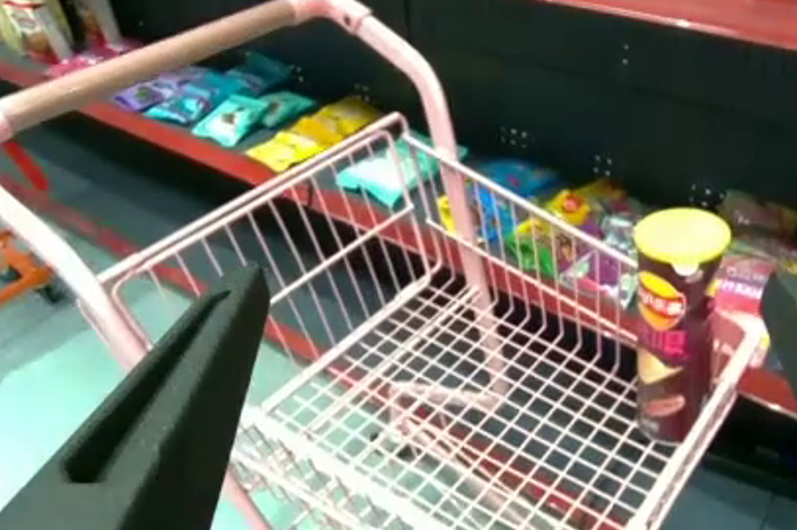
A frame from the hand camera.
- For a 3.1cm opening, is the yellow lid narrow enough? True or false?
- False
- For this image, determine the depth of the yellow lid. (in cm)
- About 46.2cm.
